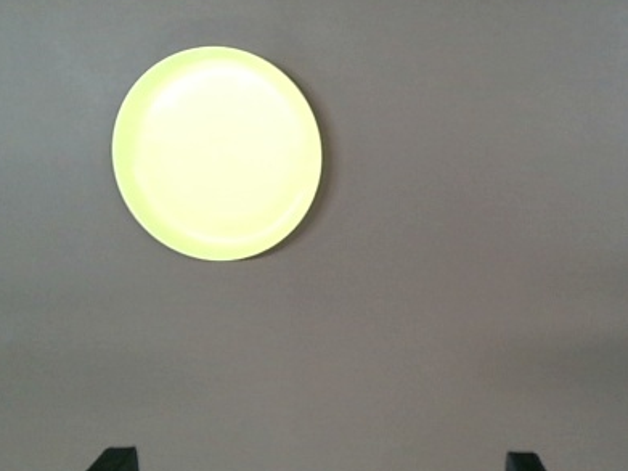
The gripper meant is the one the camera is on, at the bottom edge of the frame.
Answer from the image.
If you want to line up with the yellow plate near x=217, y=155, is it a left or a right move? Answer: left
Give the depth of the yellow plate near x=217, y=155 relative to the camera. [millimeters] Answer: 555 millimetres
